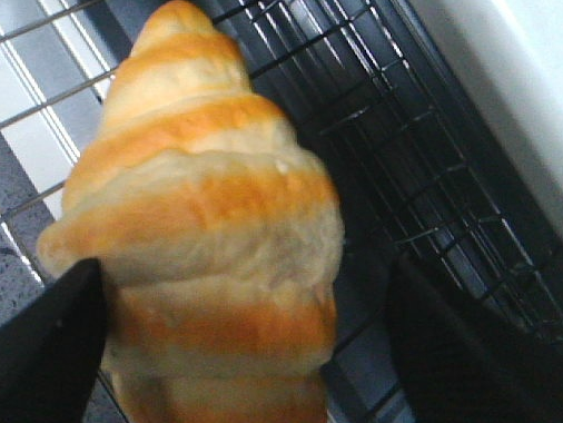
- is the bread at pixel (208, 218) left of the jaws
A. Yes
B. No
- A.
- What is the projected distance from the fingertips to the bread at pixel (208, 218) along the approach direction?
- 0.3 inches
